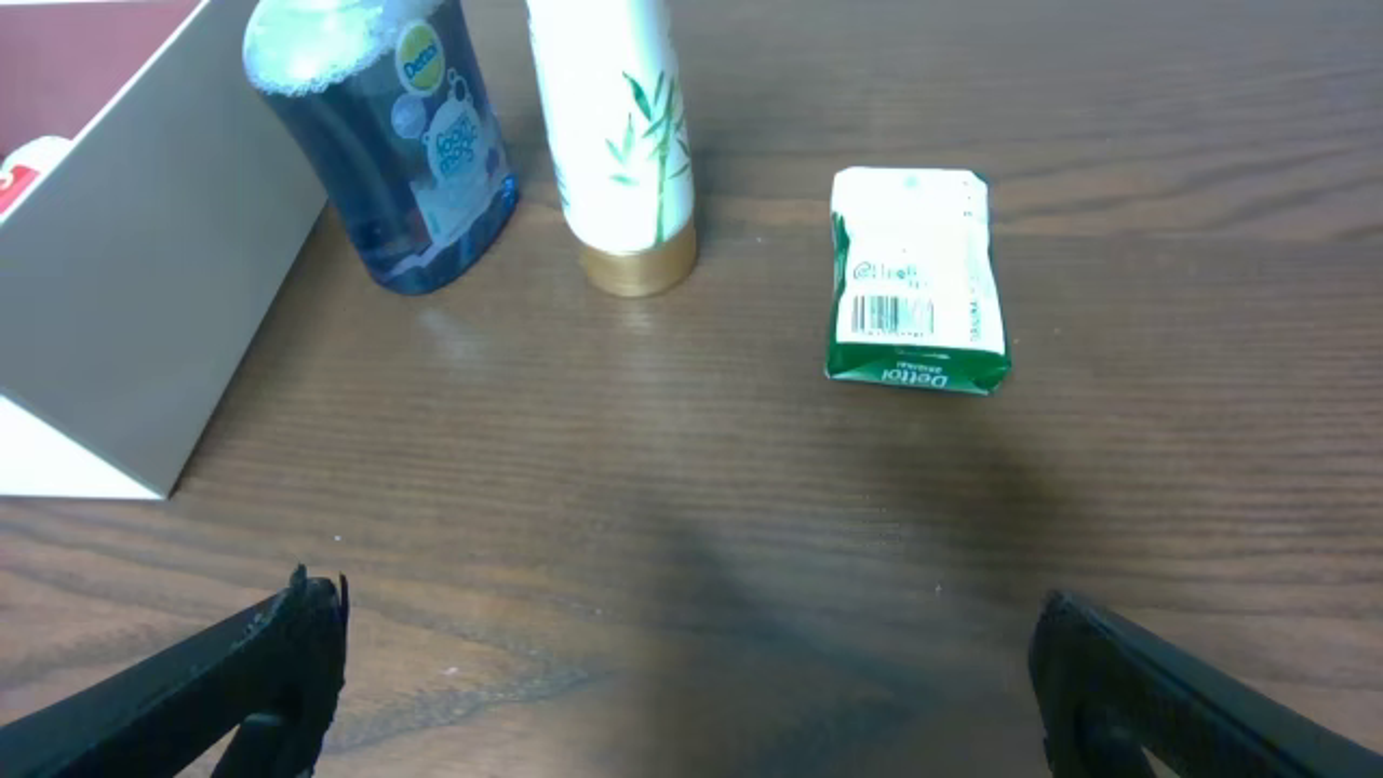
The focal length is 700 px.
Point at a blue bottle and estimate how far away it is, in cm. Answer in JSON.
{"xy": [361, 72], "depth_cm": 21.5}
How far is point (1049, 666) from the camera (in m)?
0.09
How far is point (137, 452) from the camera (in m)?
0.22
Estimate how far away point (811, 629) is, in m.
0.20
